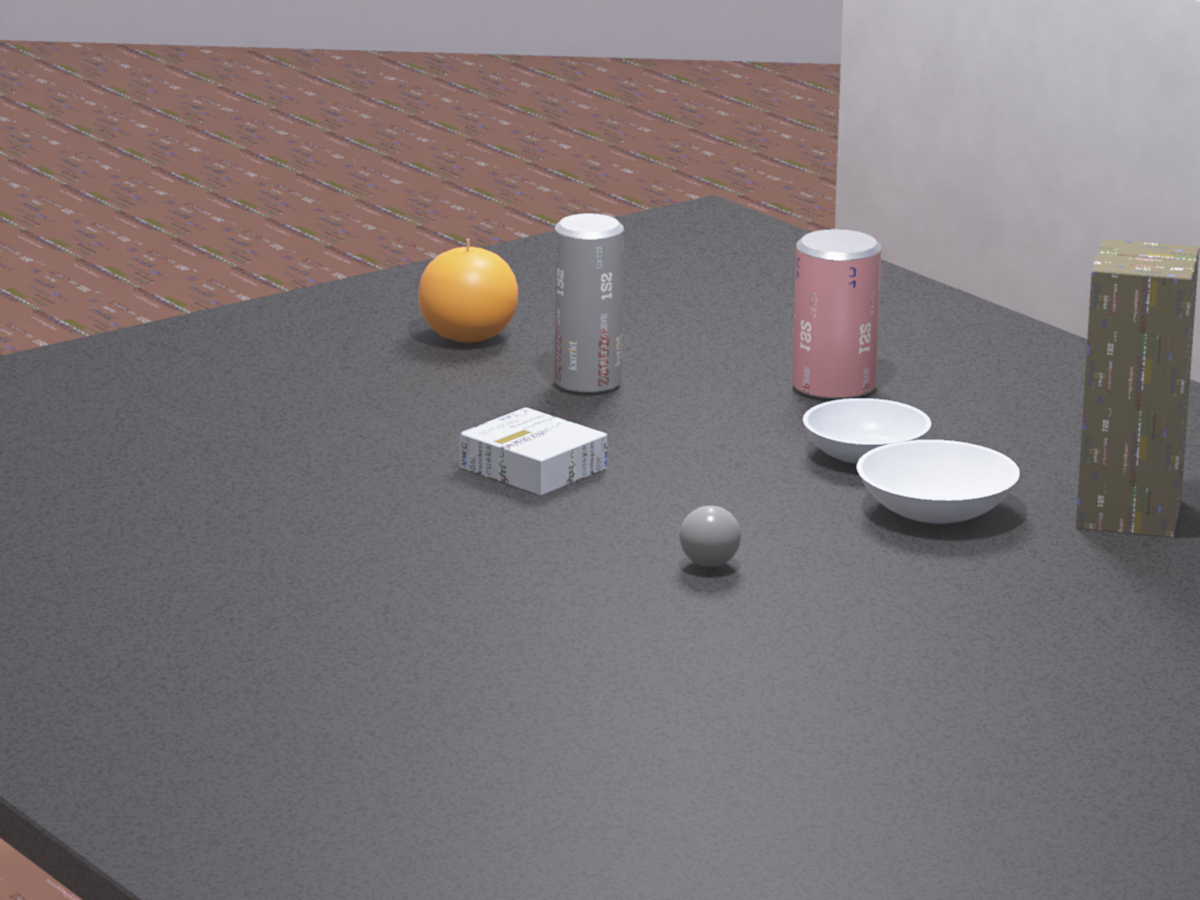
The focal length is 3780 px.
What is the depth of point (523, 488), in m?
2.77
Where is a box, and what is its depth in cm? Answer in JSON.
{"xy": [1137, 387], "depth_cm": 266.4}
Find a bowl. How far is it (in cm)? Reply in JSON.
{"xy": [937, 479], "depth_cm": 277.6}
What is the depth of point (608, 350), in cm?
294.5
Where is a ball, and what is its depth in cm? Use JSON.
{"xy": [710, 536], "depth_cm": 261.4}
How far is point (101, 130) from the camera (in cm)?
609.2
